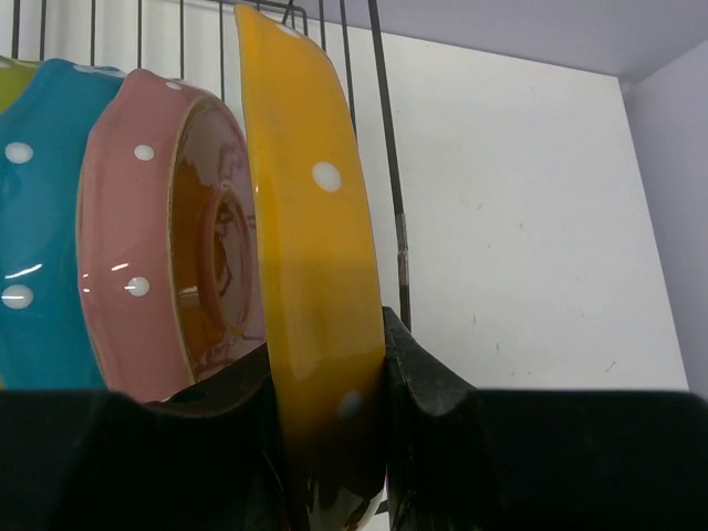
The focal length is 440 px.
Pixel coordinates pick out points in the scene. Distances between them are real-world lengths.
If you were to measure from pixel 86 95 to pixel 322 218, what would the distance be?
132 millimetres

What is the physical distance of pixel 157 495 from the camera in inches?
1.73

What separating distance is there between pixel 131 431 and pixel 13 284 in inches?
5.03

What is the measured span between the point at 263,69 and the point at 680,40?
2.024ft

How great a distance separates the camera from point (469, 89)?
0.467 m

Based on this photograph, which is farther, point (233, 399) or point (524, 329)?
point (524, 329)

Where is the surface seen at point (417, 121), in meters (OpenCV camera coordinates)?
(0.054, -0.141, 0.433)

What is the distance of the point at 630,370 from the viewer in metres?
0.477

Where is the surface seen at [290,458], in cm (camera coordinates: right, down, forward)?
(-1.4, 3.9, 8.6)

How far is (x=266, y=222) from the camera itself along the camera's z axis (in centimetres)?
8.7

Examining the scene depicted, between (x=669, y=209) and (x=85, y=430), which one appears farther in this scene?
(x=669, y=209)

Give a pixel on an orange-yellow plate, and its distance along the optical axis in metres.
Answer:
(315, 254), 0.090 metres

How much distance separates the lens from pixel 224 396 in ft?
0.245

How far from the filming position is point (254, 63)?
0.322 ft

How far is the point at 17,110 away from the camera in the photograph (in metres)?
0.147

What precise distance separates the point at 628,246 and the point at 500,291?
0.672ft

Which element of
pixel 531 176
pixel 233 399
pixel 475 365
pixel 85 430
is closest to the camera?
pixel 85 430

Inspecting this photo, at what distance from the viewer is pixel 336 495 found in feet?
0.305
